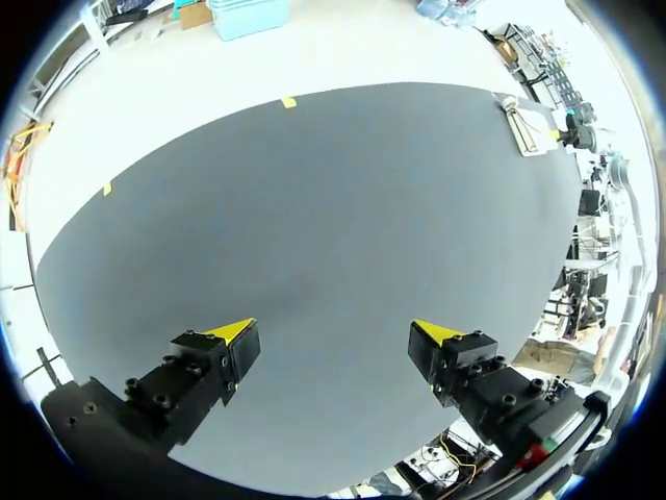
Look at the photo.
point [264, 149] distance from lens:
0.232 metres.
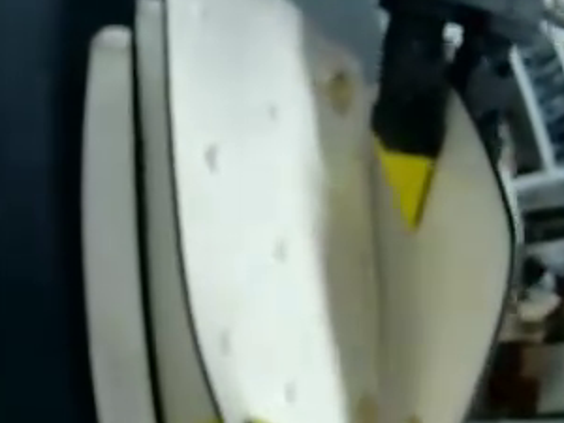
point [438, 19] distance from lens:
0.126 metres.
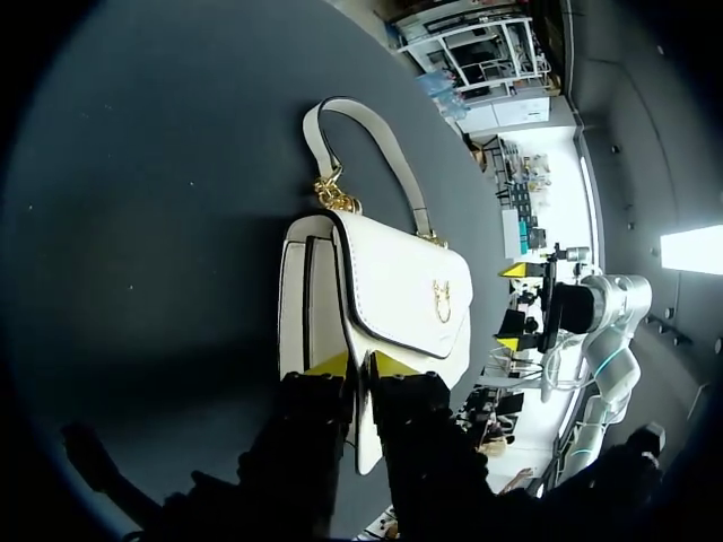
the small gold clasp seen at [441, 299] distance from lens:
0.169 metres.
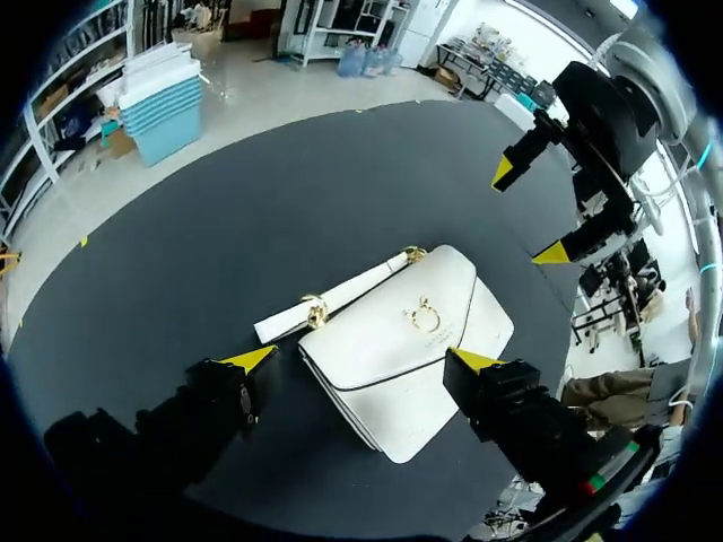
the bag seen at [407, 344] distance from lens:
0.196 metres.
